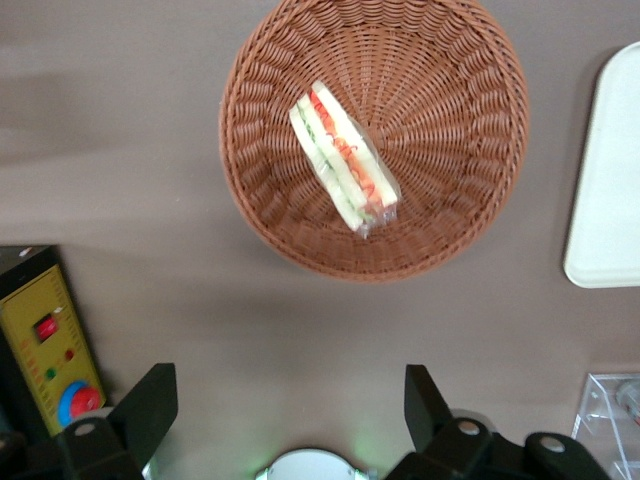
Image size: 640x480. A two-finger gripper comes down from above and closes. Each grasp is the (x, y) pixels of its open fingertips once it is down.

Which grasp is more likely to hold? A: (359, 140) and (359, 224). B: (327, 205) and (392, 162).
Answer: B

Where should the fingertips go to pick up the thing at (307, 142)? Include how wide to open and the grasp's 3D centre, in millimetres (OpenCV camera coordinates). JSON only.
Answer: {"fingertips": [[325, 199], [387, 151]], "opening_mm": 69, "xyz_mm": [29, -61, 342]}

